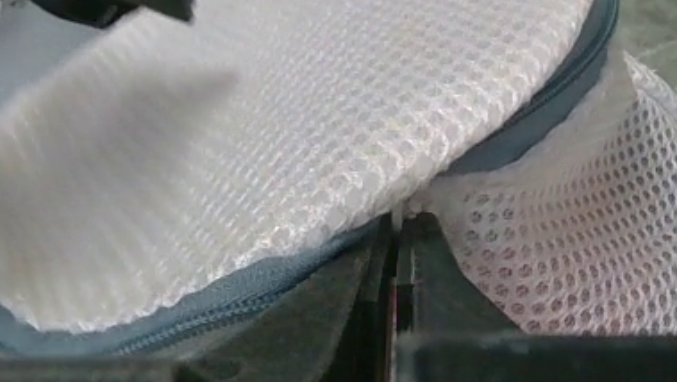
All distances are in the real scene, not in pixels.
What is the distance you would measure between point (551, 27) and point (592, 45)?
0.01 meters

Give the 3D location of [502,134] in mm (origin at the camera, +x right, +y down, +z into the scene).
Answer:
(30, -10, 137)

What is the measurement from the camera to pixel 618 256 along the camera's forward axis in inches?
6.05

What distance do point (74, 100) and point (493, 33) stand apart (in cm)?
10.1

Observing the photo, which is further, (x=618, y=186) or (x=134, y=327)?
(x=618, y=186)

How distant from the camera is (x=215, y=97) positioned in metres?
0.17

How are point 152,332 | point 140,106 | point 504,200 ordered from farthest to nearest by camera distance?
point 140,106 → point 504,200 → point 152,332

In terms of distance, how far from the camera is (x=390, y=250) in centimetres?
12.0

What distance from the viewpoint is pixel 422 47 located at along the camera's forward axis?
0.492 ft

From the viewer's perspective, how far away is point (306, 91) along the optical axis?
0.15 metres

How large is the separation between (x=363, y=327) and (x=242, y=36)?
108 mm

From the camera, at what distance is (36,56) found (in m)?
0.70

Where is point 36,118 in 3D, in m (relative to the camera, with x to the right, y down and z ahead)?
(-0.070, -0.017, 0.189)

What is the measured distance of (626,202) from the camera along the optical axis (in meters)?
0.15

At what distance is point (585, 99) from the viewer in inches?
5.68

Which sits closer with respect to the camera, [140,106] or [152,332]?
[152,332]

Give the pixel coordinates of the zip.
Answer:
(236,293)

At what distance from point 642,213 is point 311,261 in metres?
0.08
